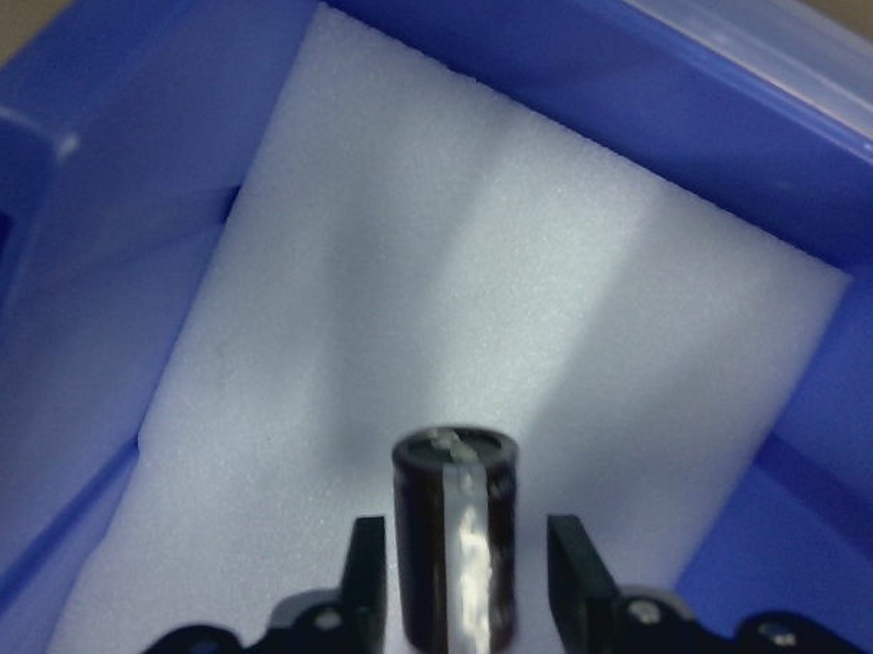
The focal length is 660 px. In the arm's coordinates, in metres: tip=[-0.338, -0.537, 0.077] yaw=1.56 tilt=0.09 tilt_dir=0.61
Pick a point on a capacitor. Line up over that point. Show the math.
Capacitor: at (455, 532)
Spot straight below the gripper: (466, 554)
Gap right in the picture: about -0.003 m
Gap up in the picture: about 0.008 m
Picture right, in the arm's axes = (cos(yaw), sin(yaw)) = (cos(1.56), sin(1.56)) = (0.011, 1.000)
Picture up, in the arm's axes = (-sin(yaw), cos(yaw)) = (-1.000, 0.011)
Move = gap right * picture right + gap up * picture up = -0.003 * (0.011, 1.000) + 0.008 * (-1.000, 0.011) = (-0.008, -0.003) m
Goal = tip + move = (-0.338, -0.537) + (-0.008, -0.003) = (-0.346, -0.540) m
Length of the move = sqrt((-0.008)^2 + (-0.003)^2) = 0.009 m
Already lined up (within 0.02 m)? 0.009 < 0.02, so yes
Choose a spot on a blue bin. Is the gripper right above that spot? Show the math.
Blue bin: at (98, 180)
Spot straight below the gripper: (466, 554)
Gap right in the picture: about -0.065 m
Gap up in the picture: about 0.088 m
Picture right, in the arm's axes = (cos(yaw), sin(yaw)) = (cos(1.56), sin(1.56)) = (0.011, 1.000)
Picture up, in the arm's axes = (-sin(yaw), cos(yaw)) = (-1.000, 0.011)
Move = gap right * picture right + gap up * picture up = -0.065 * (0.011, 1.000) + 0.088 * (-1.000, 0.011) = (-0.089, -0.064) m
Goal = tip + move = (-0.338, -0.537) + (-0.089, -0.064) = (-0.427, -0.601) m
Length of the move = sqrt((-0.089)^2 + (-0.064)^2) = 0.110 m
Lined up (within 0.02 m)? 0.110 >= 0.02, so no
